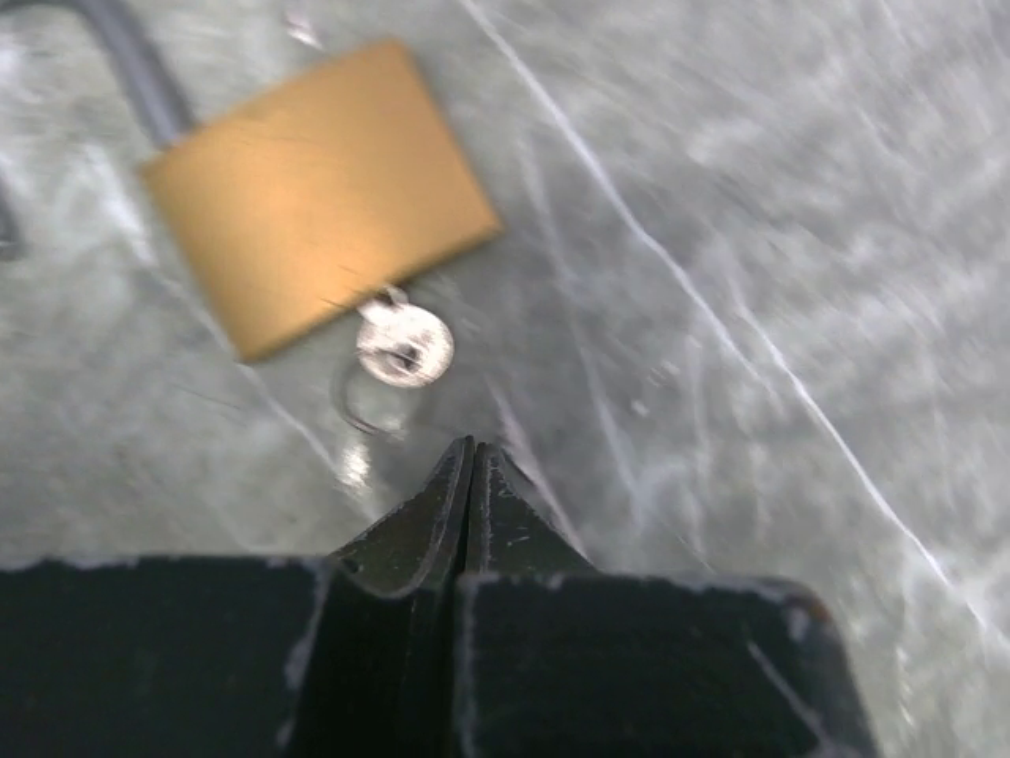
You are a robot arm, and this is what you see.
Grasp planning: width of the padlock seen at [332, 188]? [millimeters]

64 millimeters

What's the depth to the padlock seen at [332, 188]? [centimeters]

13.4 centimeters

